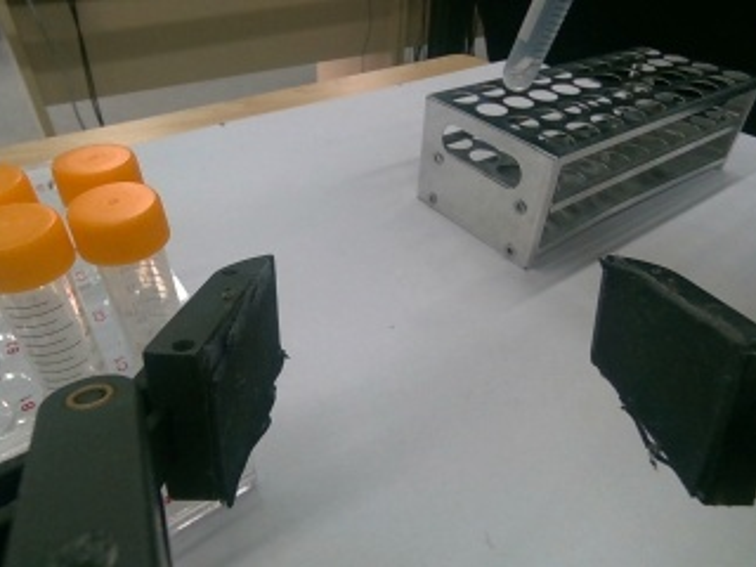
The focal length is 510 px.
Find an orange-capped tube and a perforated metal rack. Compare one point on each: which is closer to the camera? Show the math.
Orange-capped tube: pixel (90, 166), depth ≈ 13.1 cm
Perforated metal rack: pixel (542, 159), depth ≈ 26.5 cm
Compare the depths: 13.1 < 26.5
Closer to the camera: orange-capped tube
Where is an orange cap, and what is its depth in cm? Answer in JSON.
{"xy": [15, 251], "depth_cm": 10.6}
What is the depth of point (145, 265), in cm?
12.3
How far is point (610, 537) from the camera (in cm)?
18.6
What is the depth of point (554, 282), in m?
0.298
